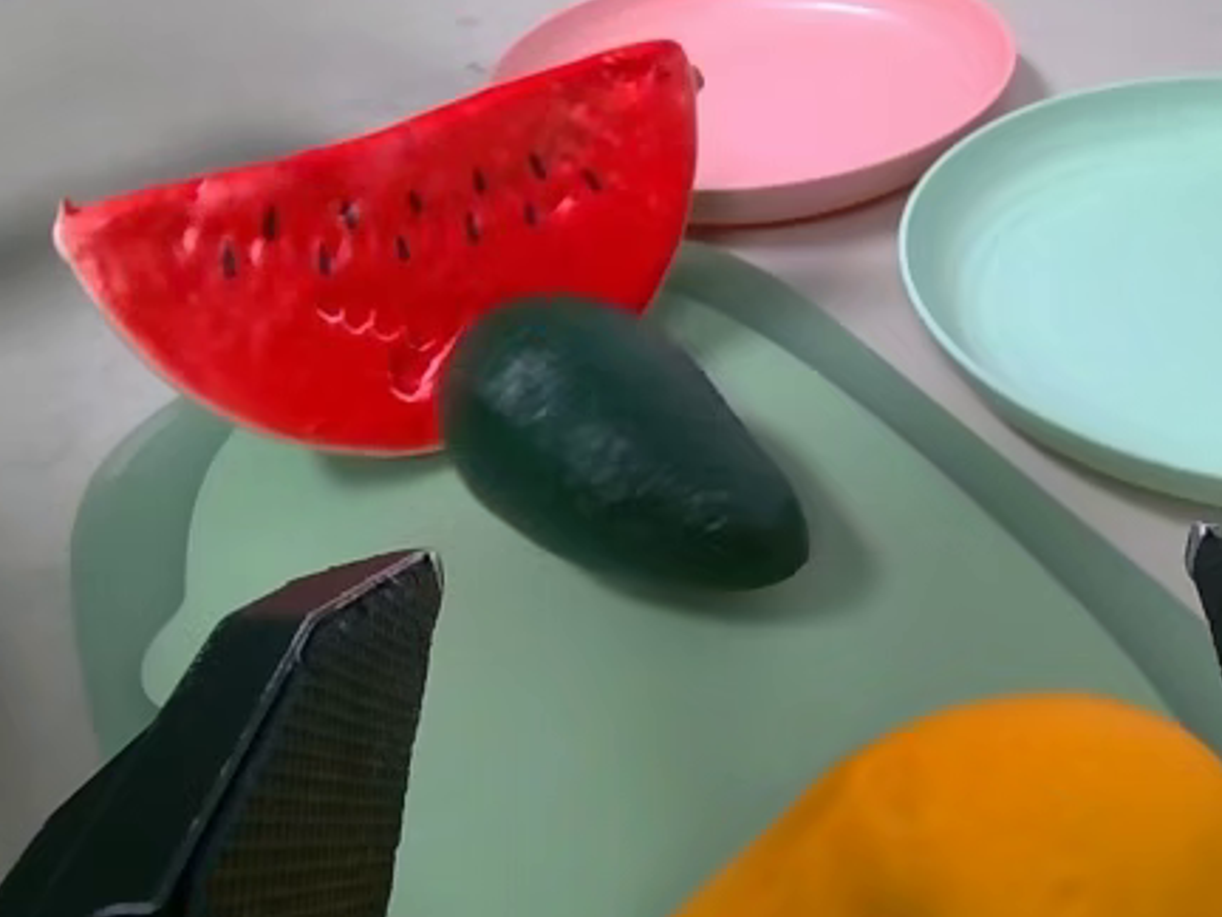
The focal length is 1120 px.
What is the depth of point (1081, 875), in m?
0.15
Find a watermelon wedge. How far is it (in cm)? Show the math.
Pixel: (304, 292)
Endpoints: (143, 355), (688, 203)
Span in the image = sqrt((688 - 143)^2 + (355 - 203)^2) = 566 px
Actual span: about 14.0 cm
Distance = focal length * actual span / span in the image = 1120 * 14.0 / 566 = 27.7 cm
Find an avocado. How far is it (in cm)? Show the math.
Pixel: (586, 428)
Endpoints: (478, 322), (746, 590)
Span in the image = sqrt((746 - 478)^2 + (590 - 322)^2) = 379 px
Actual span: about 8.5 cm
Distance = focal length * actual span / span in the image = 1120 * 8.5 / 379 = 25.1 cm
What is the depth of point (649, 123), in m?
0.29
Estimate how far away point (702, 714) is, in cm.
22.7
